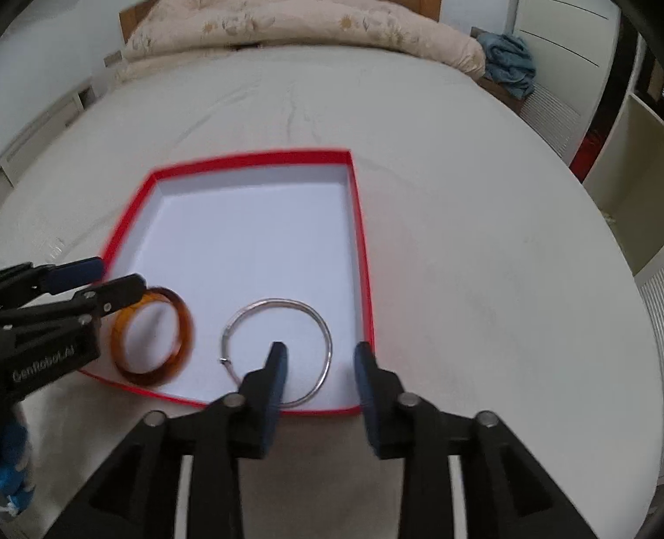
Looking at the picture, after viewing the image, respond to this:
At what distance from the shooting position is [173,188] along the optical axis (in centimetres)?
23.3

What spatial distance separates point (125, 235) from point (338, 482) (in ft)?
0.811

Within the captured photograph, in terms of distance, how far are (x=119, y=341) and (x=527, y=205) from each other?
0.434 m

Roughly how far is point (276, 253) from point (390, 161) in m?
0.174

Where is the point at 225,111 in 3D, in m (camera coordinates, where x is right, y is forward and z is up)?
(-0.176, 0.370, 0.269)

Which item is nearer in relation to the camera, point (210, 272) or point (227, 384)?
point (227, 384)

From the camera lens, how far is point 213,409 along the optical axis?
0.222 feet

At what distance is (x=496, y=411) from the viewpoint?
135mm

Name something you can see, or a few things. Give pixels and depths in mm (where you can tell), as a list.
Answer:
- shallow red box (255, 158): 222 mm
- blue cloth (508, 59)
- rolled duvet (280, 24)
- amber bangle (185, 334)
- thin silver bangle (280, 301)

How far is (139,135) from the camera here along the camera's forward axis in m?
0.347

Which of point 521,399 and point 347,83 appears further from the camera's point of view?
point 347,83

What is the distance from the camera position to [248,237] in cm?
20.3

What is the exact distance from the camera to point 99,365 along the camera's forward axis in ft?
0.443

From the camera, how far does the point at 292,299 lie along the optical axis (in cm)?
17.1

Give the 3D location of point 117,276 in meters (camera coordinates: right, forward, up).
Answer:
(-0.178, 0.171, -0.004)

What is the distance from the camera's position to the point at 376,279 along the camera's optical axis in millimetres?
188

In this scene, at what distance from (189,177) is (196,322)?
150mm

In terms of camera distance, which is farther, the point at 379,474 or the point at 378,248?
the point at 378,248
